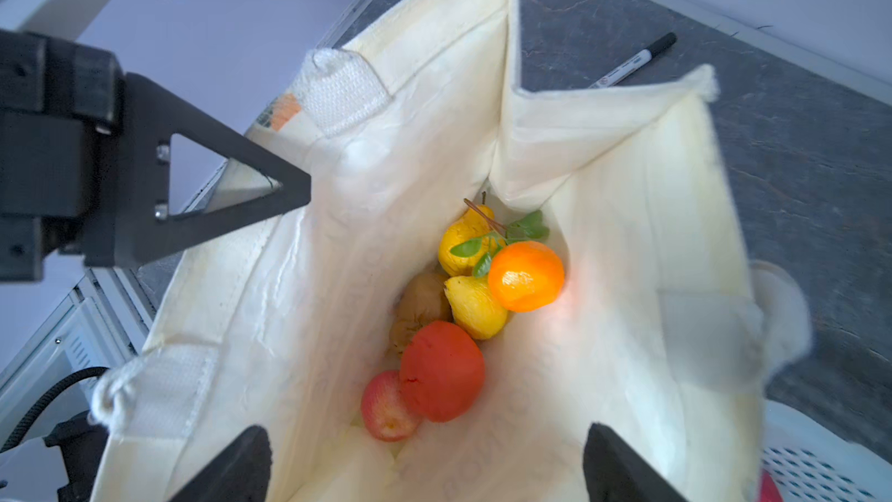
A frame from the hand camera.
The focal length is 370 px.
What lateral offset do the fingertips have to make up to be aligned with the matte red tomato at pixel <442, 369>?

1.8 cm right to line up with the matte red tomato at pixel <442, 369>.

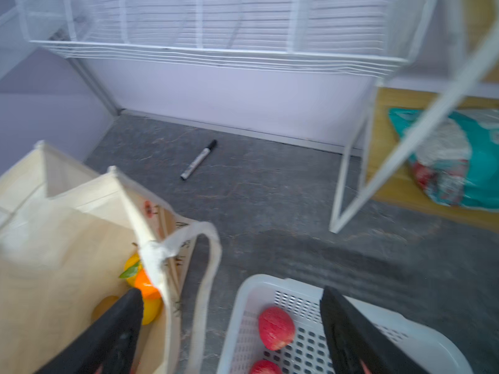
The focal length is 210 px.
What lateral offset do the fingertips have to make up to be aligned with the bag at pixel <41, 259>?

25.4 cm left to line up with the bag at pixel <41, 259>.

